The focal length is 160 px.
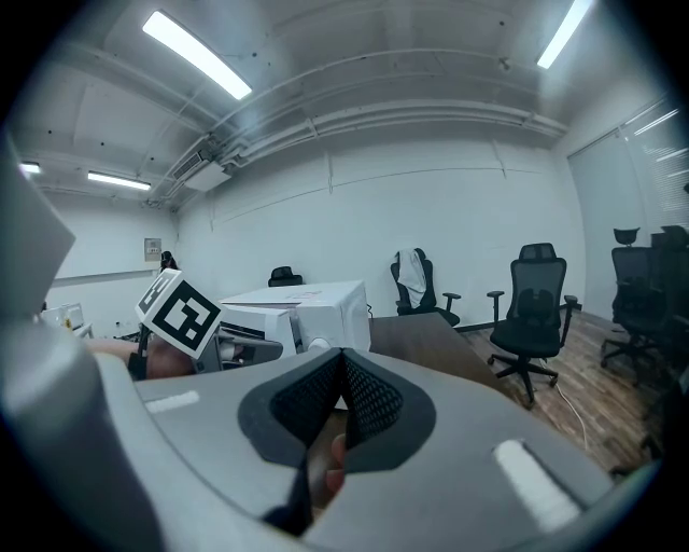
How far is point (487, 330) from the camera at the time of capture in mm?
1686

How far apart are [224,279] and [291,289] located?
118.31 inches

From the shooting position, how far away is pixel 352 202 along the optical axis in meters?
2.02

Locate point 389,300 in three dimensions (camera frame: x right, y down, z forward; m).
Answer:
(0.553, 0.359, 1.980)

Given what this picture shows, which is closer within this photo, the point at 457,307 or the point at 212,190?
the point at 457,307

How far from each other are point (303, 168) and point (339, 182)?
66.1 cm

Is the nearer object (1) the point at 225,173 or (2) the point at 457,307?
(2) the point at 457,307

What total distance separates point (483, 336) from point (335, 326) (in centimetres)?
228.2

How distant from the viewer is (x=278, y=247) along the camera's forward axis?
2330mm

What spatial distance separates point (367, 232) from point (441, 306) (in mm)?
1311

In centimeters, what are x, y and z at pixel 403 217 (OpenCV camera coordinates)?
(71.2, -66.2, 187.6)

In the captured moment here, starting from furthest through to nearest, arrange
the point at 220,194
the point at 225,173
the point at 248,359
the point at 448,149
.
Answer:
1. the point at 220,194
2. the point at 225,173
3. the point at 448,149
4. the point at 248,359

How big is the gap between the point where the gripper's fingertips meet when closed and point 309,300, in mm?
240

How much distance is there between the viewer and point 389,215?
191.6 cm

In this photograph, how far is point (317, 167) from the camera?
211.9 cm

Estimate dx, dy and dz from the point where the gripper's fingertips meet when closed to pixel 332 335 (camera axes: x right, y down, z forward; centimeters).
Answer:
(-1.6, 6.5, 18.0)

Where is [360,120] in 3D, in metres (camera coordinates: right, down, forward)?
(0.177, -1.753, 1.486)

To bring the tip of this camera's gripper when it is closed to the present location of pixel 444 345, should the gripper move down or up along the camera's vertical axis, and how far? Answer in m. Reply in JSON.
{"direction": "down", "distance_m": 0.206}

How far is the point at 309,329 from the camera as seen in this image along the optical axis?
0.975 feet

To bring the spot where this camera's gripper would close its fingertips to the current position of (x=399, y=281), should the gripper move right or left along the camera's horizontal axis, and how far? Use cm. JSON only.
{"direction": "right", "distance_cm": 61.4}

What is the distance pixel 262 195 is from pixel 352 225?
163.5 cm

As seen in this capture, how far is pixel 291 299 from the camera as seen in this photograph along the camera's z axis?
365mm

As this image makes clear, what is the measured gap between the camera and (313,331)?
0.968ft

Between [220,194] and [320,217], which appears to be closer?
[320,217]

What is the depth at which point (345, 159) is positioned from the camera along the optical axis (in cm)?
201.2

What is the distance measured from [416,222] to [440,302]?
1025 mm

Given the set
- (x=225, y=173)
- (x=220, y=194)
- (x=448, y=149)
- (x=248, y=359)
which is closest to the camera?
(x=248, y=359)
